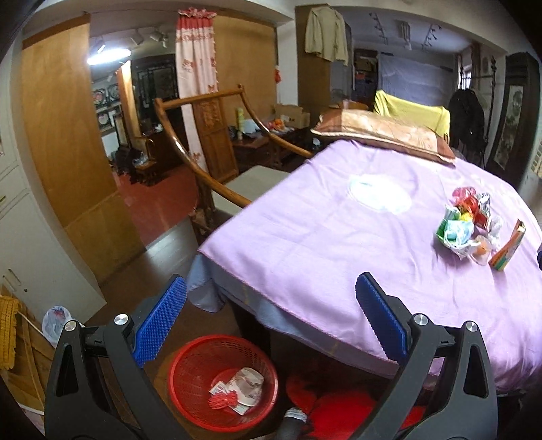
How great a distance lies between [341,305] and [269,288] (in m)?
0.087

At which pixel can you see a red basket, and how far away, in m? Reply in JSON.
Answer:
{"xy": [175, 365], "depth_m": 0.301}

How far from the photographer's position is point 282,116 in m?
2.371

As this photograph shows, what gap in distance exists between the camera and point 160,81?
2.796m

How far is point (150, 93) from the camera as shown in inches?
108.91

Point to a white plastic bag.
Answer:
(54, 321)

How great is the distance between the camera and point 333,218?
1.141ft

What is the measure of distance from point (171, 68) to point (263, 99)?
7.602 ft

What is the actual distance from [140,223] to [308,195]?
2.091 m

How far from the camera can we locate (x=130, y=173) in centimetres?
289.4

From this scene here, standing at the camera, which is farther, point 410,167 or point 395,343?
point 410,167

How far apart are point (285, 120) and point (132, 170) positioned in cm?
254.6

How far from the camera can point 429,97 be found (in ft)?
10.404

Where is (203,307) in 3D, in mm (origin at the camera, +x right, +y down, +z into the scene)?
(-126, 164, 342)

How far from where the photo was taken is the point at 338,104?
6.568ft

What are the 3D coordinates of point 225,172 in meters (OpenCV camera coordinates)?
(-0.244, -0.232, 1.051)

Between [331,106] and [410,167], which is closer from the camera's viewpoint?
[410,167]

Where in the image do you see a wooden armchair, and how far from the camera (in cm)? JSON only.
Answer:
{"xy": [217, 149], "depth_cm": 97.1}

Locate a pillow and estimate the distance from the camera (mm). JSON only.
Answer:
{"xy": [383, 135], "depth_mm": 652}

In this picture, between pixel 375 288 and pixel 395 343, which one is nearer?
pixel 395 343

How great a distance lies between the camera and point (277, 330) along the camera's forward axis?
0.751 ft
